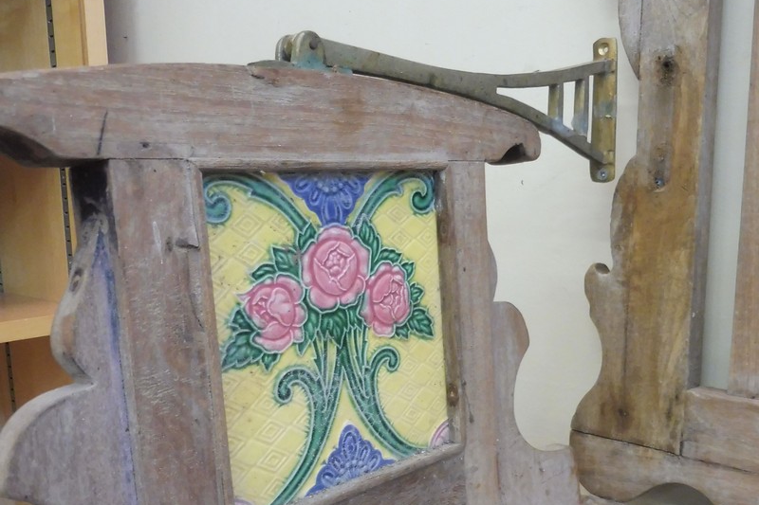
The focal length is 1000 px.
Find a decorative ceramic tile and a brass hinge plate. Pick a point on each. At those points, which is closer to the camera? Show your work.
Decorative ceramic tile: at (324, 326), depth ≈ 47.1 cm
Brass hinge plate: at (486, 89), depth ≈ 54.8 cm
Compare the depths: 47.1 < 54.8
Answer: decorative ceramic tile
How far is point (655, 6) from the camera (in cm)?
62.8
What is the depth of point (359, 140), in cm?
47.4
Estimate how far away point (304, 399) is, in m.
0.464
